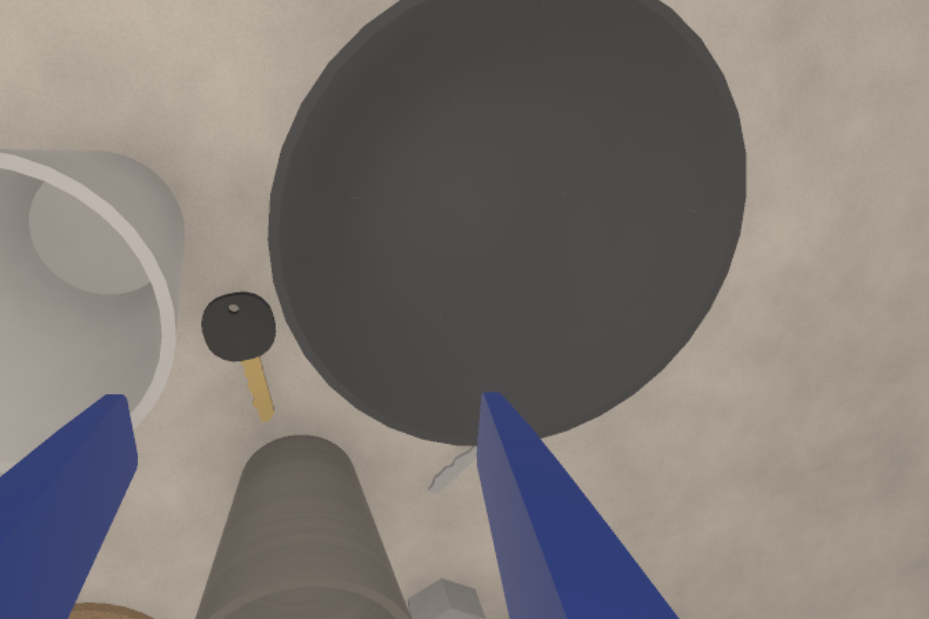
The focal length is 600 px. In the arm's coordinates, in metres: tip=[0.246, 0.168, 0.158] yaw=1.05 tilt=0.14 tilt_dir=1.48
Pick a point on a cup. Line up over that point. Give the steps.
Cup: at (301, 542)
Going straight down, the gripper lands at: (300, 313)
Error right in the picture ≈ -0.003 m
Error up in the picture ≈ -0.061 m
Picture right, in the arm's axes = (cos(yaw), sin(yaw)) = (cos(1.05), sin(1.05)) = (0.498, 0.867)
Picture up, in the arm's axes = (-sin(yaw), cos(yaw)) = (-0.867, 0.498)
Move = error right * picture right + error up * picture up = -0.003 * (0.498, 0.867) + (-0.061) * (-0.867, 0.498) = (0.051, -0.033) m
Target = tip + move = (0.246, 0.168) + (0.051, -0.033) = (0.297, 0.135) m
Length of the move = sqrt(0.051^2 + (-0.033)^2) = 0.061 m
Lined up before the move (within 0.02 m)? 0.061 >= 0.02, so no
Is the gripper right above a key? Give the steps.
Key: at (243, 339)
Going straight down, the gripper lands at: (300, 313)
Error right in the picture ≈ -0.021 m
Error up in the picture ≈ -0.025 m
Picture right, in the arm's axes = (cos(yaw), sin(yaw)) = (cos(1.05), sin(1.05)) = (0.498, 0.867)
Picture up, in the arm's axes = (-sin(yaw), cos(yaw)) = (-0.867, 0.498)
Move = error right * picture right + error up * picture up = -0.021 * (0.498, 0.867) + (-0.025) * (-0.867, 0.498) = (0.011, -0.031) m
Target = tip + move = (0.246, 0.168) + (0.011, -0.031) = (0.257, 0.137) m
Length of the move = sqrt(0.011^2 + (-0.031)^2) = 0.033 m
Lined up (within 0.02 m)? 0.033 >= 0.02, so no
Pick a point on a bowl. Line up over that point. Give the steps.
Bowl: at (507, 200)
Going straight down, the gripper lands at: (300, 313)
Error right in the picture ≈ 0.076 m
Error up in the picture ≈ 0.025 m
Picture right, in the arm's axes = (cos(yaw), sin(yaw)) = (cos(1.05), sin(1.05)) = (0.498, 0.867)
Picture up, in the arm's axes = (-sin(yaw), cos(yaw)) = (-0.867, 0.498)
Move = error right * picture right + error up * picture up = 0.076 * (0.498, 0.867) + 0.025 * (-0.867, 0.498) = (0.016, 0.078) m
Target = tip + move = (0.246, 0.168) + (0.016, 0.078) = (0.262, 0.246) m
Length of the move = sqrt(0.016^2 + 0.078^2) = 0.080 m
Lined up before the move (within 0.02 m)? 0.080 >= 0.02, so no
